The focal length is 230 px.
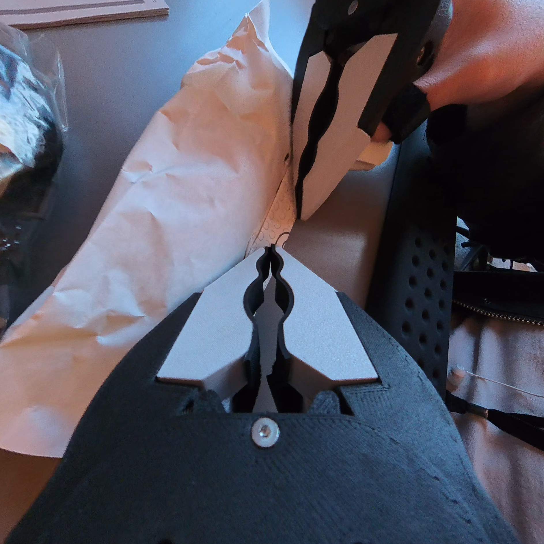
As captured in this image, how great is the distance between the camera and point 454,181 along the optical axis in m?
0.257

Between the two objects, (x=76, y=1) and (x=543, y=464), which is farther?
(x=543, y=464)

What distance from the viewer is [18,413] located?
72mm

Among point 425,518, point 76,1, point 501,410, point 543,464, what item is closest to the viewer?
point 425,518

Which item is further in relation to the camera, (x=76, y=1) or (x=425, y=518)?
(x=76, y=1)

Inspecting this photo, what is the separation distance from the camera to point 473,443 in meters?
0.201

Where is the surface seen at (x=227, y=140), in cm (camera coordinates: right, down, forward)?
(-2.1, -6.5, 11.4)

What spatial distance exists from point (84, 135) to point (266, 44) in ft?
0.383

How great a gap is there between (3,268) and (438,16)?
196mm

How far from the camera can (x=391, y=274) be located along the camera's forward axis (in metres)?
0.198

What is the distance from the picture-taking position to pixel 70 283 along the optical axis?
75mm

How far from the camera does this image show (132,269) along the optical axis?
0.276 feet

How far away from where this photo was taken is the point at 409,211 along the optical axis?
8.72 inches

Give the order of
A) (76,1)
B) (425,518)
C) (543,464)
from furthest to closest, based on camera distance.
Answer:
(543,464)
(76,1)
(425,518)

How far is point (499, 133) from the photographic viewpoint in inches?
7.56

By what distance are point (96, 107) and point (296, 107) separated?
118mm

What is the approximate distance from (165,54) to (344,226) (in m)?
0.172

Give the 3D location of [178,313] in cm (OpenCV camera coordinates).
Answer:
(-3.5, 1.5, 8.6)

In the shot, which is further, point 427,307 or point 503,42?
point 427,307

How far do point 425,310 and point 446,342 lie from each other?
4.1 centimetres

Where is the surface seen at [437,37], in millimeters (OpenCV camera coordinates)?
(74, -105, 103)

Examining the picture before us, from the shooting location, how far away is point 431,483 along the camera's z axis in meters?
0.043
